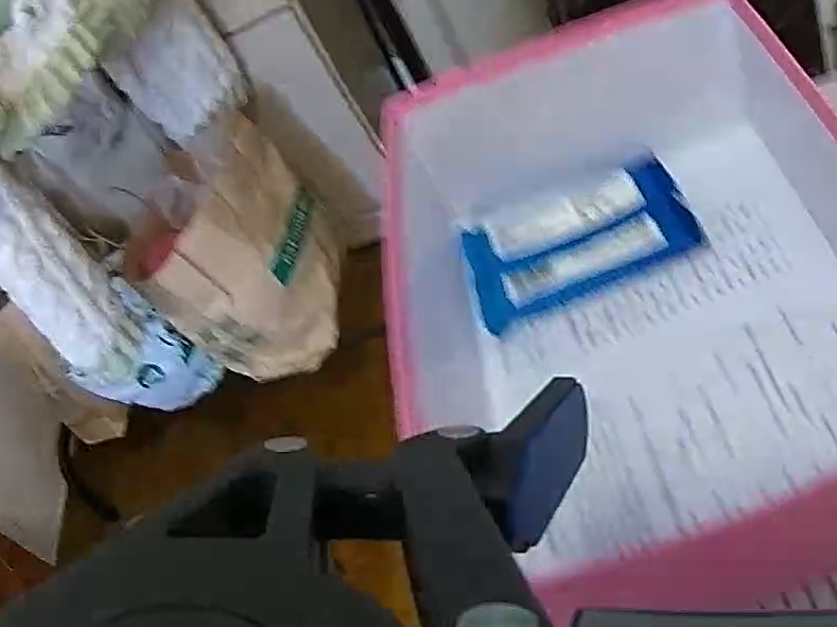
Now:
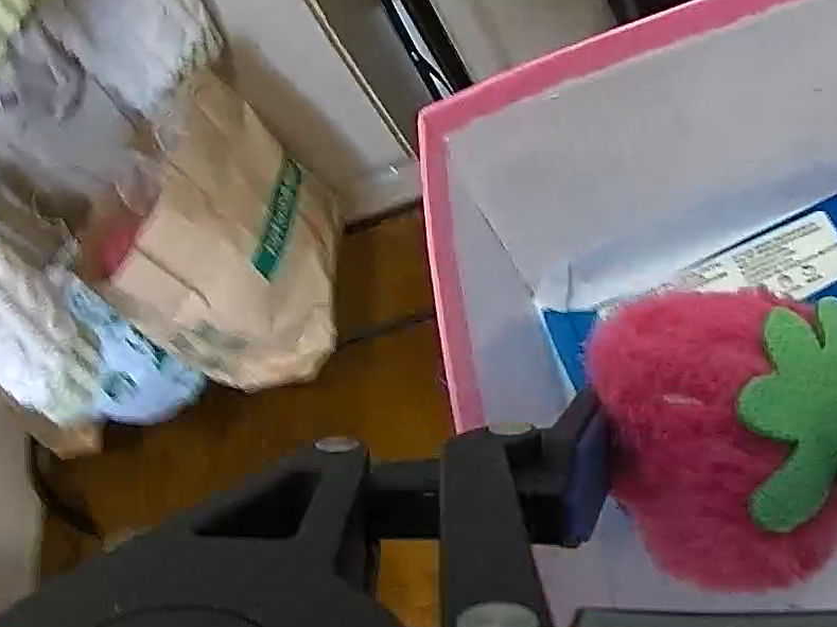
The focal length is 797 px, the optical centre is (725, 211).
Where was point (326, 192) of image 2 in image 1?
[334, 219]
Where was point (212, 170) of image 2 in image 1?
[240, 192]
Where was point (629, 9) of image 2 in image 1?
hidden
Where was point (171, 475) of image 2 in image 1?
[188, 465]
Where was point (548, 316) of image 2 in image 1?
[461, 232]
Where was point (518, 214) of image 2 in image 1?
[443, 168]
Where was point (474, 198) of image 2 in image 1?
[418, 156]
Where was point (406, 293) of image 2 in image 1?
hidden
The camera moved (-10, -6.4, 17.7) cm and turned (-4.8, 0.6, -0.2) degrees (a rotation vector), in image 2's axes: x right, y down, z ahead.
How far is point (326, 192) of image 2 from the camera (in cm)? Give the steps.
Same point in image 1: (334, 219)
Lens distortion: too large to triangulate
Depth by eye ~ 103.0 cm
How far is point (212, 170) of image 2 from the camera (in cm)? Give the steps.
Same point in image 1: (240, 192)
Lens distortion: too large to triangulate
Depth by eye ~ 80.2 cm
